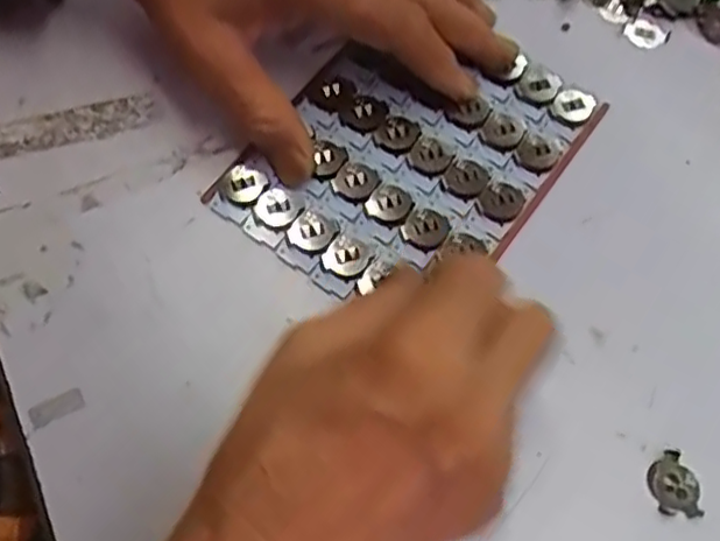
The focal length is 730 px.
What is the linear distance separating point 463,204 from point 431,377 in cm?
12.9

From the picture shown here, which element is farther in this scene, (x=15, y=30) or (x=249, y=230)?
(x=15, y=30)

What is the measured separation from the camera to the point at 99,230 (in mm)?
304

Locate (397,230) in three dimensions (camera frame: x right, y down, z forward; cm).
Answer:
(1.6, -1.7, 30.3)

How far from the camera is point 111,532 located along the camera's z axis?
0.258 meters

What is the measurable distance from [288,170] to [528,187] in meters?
0.101

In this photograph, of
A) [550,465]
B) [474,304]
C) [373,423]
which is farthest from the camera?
[550,465]

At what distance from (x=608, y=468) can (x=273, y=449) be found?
138 millimetres

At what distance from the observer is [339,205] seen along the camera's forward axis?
307 millimetres

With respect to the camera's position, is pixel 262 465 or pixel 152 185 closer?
pixel 262 465

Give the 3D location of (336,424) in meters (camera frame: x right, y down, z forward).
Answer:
(-0.007, 0.042, 0.202)

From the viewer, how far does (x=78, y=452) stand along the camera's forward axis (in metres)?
0.270

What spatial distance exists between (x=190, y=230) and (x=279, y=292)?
0.047 meters

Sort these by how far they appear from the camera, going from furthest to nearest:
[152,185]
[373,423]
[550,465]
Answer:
[152,185]
[550,465]
[373,423]

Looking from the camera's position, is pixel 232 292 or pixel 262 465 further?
pixel 232 292

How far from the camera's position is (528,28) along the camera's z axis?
0.382m

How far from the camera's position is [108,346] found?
28.6 centimetres

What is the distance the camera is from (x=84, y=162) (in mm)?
316

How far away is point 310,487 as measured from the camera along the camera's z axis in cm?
20.0

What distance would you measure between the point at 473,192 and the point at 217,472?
16.1cm

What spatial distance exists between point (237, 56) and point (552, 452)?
0.637ft

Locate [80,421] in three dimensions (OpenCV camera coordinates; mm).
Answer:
(-104, 56, 274)

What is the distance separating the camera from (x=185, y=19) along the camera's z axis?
10.77 inches
